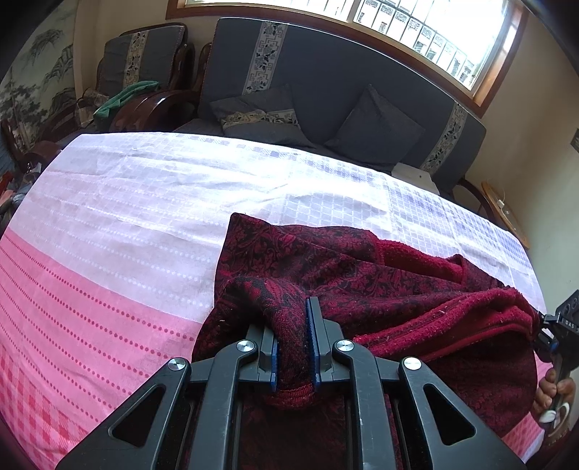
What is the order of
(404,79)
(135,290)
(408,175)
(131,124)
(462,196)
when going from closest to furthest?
(135,290) < (131,124) < (404,79) < (408,175) < (462,196)

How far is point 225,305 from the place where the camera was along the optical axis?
0.113 m

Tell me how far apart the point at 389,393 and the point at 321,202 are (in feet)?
0.761

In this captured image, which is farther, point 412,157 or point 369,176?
point 412,157

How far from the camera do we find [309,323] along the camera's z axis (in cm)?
9.6

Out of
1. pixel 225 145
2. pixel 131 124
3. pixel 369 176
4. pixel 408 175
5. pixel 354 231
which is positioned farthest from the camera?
pixel 408 175

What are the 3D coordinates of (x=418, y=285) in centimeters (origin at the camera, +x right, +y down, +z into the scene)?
(13.1, 4.1, 19.9)

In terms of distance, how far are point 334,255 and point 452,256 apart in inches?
8.99

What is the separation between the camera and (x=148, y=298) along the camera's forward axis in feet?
0.506

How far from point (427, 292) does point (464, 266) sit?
128mm

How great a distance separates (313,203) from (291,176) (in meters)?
0.051

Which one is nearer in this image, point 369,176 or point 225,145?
point 225,145

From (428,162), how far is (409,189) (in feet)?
3.087

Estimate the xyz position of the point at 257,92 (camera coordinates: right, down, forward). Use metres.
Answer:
(-0.150, -0.701, 0.849)

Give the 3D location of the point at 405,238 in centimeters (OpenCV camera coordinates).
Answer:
(15.7, -0.9, 27.8)

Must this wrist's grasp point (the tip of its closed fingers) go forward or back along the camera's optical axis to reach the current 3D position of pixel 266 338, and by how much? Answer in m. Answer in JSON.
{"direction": "back", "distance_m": 0.042}

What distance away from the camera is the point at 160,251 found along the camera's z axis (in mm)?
181

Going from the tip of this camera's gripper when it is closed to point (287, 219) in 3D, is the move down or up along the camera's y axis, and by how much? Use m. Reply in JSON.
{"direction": "up", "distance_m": 0.062}

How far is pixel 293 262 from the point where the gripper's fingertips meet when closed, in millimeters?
53

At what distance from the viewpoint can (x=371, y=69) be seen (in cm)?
72.5

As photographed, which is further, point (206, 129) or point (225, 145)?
point (206, 129)

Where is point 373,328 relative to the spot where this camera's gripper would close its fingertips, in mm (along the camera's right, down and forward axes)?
(60, 25, 14)

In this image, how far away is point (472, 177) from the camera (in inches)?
43.32

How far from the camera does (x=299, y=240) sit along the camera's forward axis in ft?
0.612

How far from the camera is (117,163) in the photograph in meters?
0.227

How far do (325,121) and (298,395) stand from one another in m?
1.077

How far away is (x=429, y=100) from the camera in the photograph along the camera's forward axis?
77.2cm
